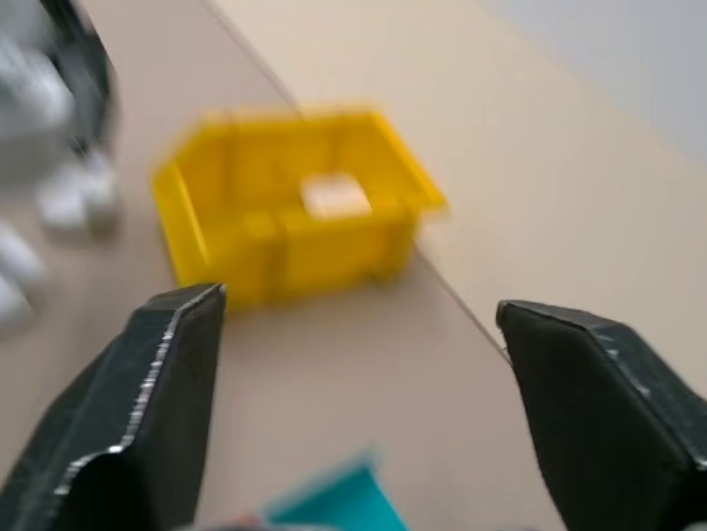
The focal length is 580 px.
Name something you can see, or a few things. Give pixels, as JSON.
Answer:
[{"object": "bin", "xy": [290, 210]}]

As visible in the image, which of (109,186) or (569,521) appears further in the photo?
(109,186)

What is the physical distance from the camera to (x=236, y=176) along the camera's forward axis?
40.6 centimetres

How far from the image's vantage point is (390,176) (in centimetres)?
42.8

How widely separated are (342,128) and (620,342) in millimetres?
371

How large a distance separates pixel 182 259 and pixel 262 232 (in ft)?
0.197

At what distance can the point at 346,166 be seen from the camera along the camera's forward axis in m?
0.447

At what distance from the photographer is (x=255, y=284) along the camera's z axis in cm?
35.4

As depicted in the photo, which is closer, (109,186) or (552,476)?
(552,476)

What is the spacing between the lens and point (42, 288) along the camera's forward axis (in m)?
0.344

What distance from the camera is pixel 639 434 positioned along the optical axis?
0.064 m

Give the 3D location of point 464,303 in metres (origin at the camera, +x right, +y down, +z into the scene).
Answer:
(0.080, 0.028, 0.423)

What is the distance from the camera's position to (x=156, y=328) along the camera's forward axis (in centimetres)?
7.0

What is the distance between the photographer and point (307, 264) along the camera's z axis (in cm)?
36.2

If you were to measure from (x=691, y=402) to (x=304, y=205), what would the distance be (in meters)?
0.389

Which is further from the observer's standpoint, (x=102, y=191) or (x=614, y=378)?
(x=102, y=191)

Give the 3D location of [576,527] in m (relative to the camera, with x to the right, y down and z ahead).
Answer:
(0.029, 0.034, 0.075)
